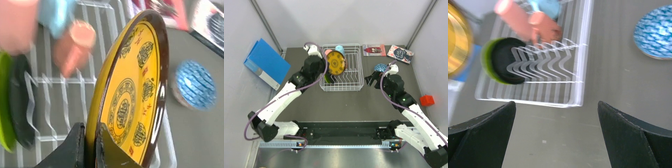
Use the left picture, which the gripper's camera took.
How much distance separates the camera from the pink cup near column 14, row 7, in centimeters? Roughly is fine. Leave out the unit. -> 33
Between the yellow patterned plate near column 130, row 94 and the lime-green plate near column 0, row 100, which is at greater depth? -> lime-green plate
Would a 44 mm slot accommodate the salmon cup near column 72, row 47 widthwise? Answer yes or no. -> No
